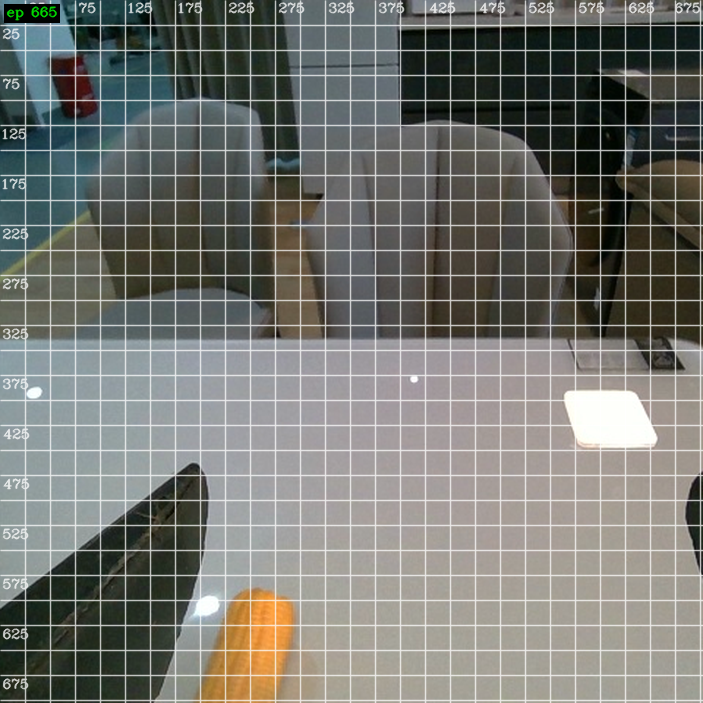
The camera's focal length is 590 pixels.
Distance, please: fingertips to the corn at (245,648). about 34.2 cm
